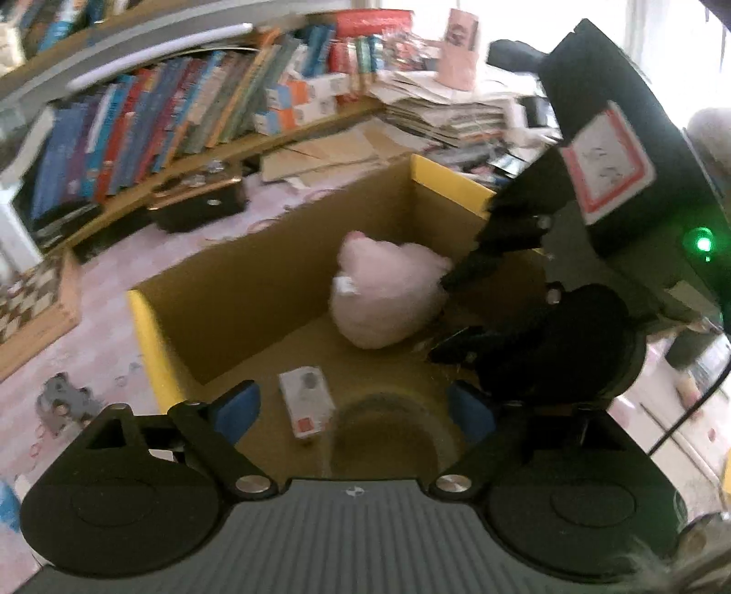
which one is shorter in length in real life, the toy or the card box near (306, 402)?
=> The card box.
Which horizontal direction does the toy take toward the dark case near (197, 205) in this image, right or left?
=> Left.
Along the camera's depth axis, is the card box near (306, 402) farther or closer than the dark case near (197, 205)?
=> Closer.
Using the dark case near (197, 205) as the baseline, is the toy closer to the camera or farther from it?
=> Closer.
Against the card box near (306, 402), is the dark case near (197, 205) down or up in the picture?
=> Up.
